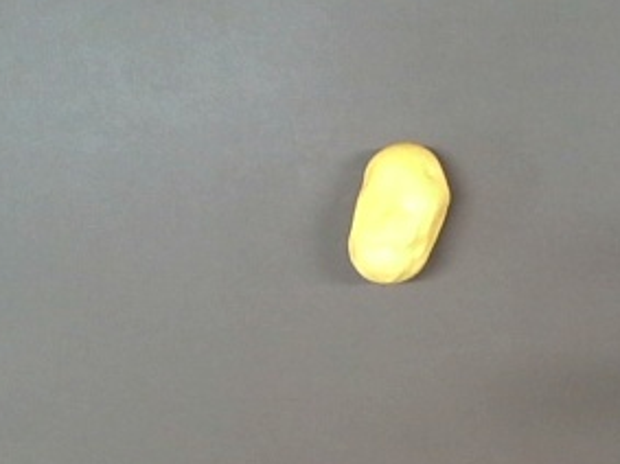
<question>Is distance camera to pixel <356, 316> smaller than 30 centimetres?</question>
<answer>No.</answer>
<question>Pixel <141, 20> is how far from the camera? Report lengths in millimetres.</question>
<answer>606 millimetres or so.</answer>
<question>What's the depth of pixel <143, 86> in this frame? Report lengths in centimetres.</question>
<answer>Roughly 61.0 centimetres.</answer>
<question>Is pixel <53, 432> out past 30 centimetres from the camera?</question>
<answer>Yes.</answer>
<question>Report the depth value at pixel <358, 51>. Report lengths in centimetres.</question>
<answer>The depth is 58.7 centimetres.</answer>
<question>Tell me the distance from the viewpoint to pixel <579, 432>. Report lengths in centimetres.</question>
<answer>It's roughly 58.2 centimetres from the lens.</answer>
